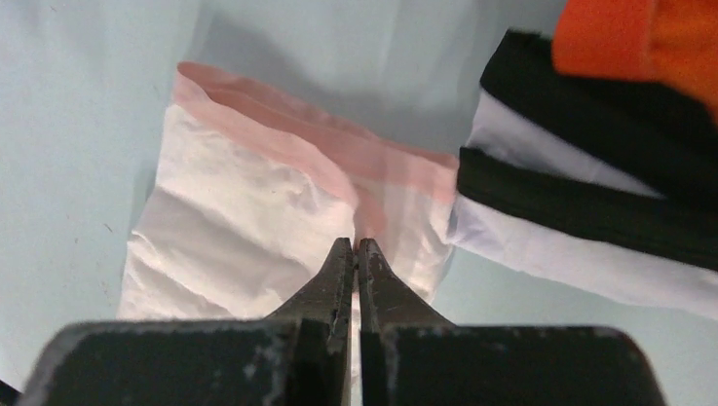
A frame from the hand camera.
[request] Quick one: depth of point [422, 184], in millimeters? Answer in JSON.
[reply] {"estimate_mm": 175}
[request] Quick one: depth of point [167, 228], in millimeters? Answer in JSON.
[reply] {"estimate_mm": 223}
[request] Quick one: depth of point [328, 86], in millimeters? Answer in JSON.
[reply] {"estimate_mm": 178}
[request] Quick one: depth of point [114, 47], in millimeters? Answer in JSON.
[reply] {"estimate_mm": 211}
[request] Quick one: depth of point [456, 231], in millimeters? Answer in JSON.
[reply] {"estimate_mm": 169}
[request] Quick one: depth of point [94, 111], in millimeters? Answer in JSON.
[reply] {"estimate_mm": 233}
